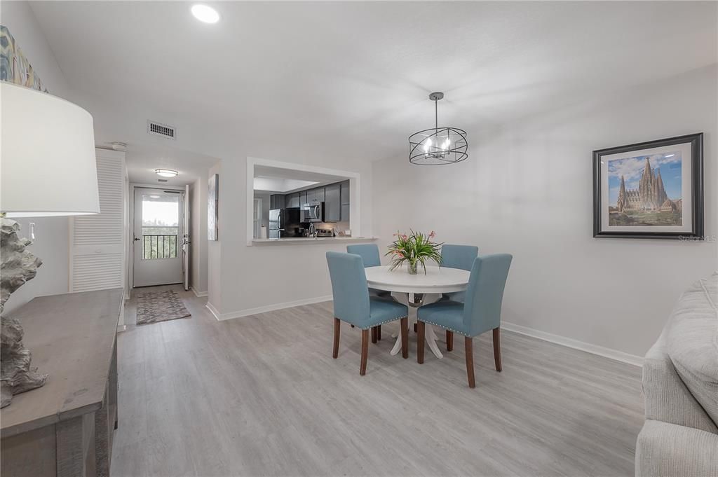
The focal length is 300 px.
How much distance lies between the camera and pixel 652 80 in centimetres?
246

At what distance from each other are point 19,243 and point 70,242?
2995 millimetres

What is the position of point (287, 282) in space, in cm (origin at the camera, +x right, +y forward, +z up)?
(-103, 432, -64)

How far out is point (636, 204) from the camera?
2.55 m

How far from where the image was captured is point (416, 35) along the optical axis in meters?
1.91

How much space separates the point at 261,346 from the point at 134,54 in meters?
2.56

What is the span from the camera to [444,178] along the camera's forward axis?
13.3 ft

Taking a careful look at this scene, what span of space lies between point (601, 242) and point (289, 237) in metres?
4.89

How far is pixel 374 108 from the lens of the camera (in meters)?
3.04

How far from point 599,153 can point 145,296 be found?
650 centimetres

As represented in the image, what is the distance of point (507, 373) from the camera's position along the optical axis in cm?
238

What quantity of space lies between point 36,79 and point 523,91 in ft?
11.3

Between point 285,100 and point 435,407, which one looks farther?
point 285,100

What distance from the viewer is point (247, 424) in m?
1.78

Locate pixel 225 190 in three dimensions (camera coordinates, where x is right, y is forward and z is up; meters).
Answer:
(-1.66, 3.72, 0.60)

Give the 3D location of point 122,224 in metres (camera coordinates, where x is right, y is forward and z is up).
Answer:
(-2.65, 3.35, 0.16)

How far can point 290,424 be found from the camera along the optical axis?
1792mm

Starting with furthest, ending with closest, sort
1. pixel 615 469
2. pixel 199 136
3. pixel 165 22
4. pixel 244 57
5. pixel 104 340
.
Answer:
pixel 199 136 → pixel 244 57 → pixel 165 22 → pixel 615 469 → pixel 104 340

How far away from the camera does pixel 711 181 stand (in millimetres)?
2225

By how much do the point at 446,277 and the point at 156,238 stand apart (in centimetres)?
592

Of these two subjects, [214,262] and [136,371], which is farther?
[214,262]

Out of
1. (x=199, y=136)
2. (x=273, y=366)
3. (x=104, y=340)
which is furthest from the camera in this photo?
(x=199, y=136)

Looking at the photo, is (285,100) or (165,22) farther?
(285,100)
